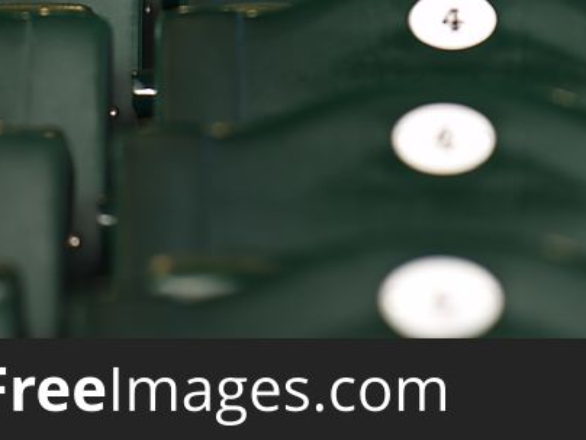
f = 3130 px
<question>How long would a straight line from the white oval number plate at <441, 298> to the spot at pixel <36, 302> be? No need to be exact. Tell me briefly.</question>
<answer>Somewhere around 0.3 m.</answer>
<question>Estimate the real-world distance between the green stadium seat at <434, 299> and the spot at pixel <324, 13>. No need to be exact. Tell me briefly.</question>
<answer>Looks like 0.4 m.</answer>
<question>Work out how far the green stadium seat at <434, 299> is from the camera's viewpoint. No need to be exact. Tell me briefly.</question>
<answer>Looks like 2.0 m.</answer>
<question>Find the distance between the spot at pixel <324, 13> and the camera. No need to be exact. Tell me briefly.</question>
<answer>Around 2.3 m.</answer>
